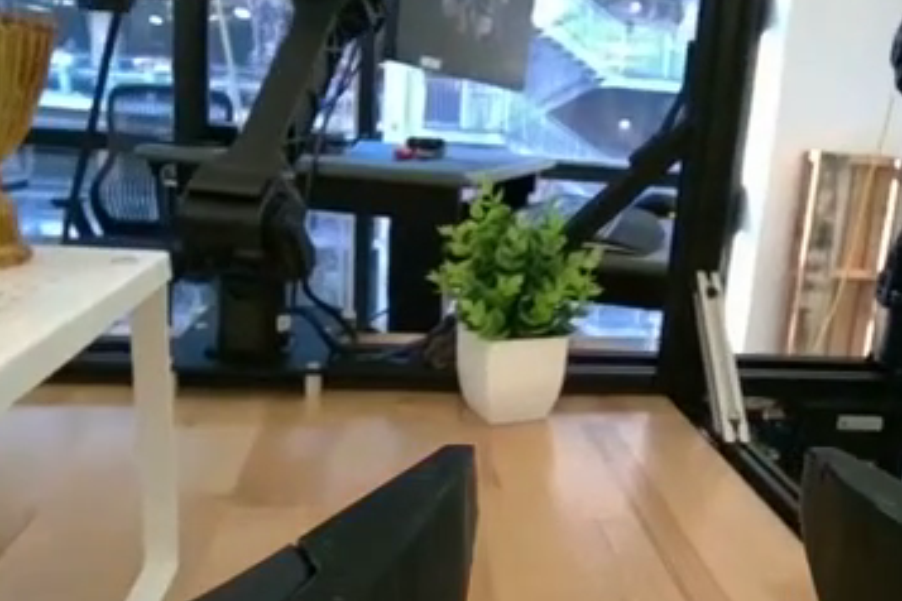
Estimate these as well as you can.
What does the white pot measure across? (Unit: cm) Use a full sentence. A gripper closing on the white pot needs an opening of about 7.9 centimeters.
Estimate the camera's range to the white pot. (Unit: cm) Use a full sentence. From the lens, the white pot is about 60.3 centimeters away.
